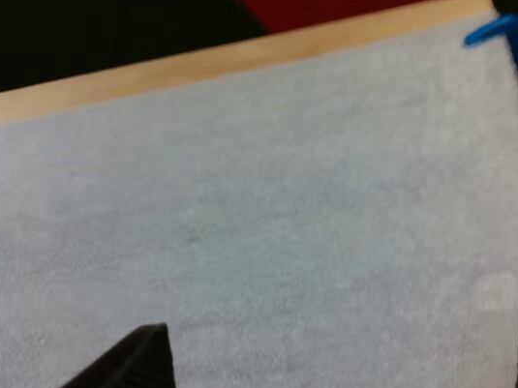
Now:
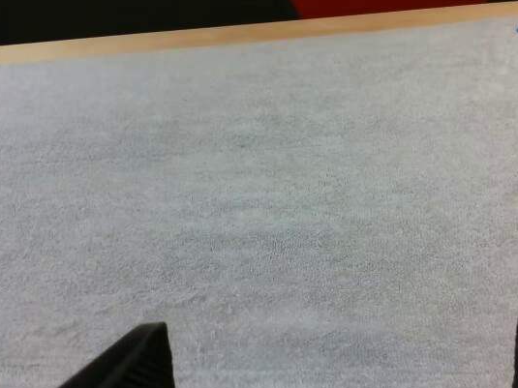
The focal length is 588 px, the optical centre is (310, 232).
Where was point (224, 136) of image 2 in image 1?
[171, 227]
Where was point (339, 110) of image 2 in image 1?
[285, 181]
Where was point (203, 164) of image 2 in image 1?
[155, 268]
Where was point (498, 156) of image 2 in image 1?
[453, 233]
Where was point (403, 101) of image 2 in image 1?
[350, 161]
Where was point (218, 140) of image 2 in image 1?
[165, 233]
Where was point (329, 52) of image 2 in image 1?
[265, 96]
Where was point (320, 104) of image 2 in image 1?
[265, 172]
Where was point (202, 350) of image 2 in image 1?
out of view
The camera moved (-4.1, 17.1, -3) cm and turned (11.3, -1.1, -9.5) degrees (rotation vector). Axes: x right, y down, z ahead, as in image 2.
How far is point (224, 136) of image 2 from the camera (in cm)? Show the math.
In image 1: (171, 227)
Lens distortion: small
With the camera's turn undone = (171, 227) rotated by (-11.3, 1.1, 9.5) degrees = (174, 321)
Parallax in y = 321 - 136 = 185 px
Pixels from centre = 321 - 232 = 89 px
Depth = (focal length * move down - pixels from centre * move ahead) / parallax = (588 * 17.1 - 89 * (-3)) / 185 = (10054.8 - (-267)) / 185 = 10321.8 / 185 = 55.8 cm
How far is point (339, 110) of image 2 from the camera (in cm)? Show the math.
In image 1: (285, 181)
Lens distortion: small
With the camera's turn undone = (285, 181) rotated by (-11.3, 1.1, 9.5) degrees = (295, 294)
Parallax in y = 294 - 110 = 184 px
Pixels from centre = 294 - 232 = 62 px
Depth = (focal length * move down - pixels from centre * move ahead) / parallax = (588 * 17.1 - 62 * (-3)) / 184 = (10054.8 - (-186)) / 184 = 10240.8 / 184 = 55.7 cm
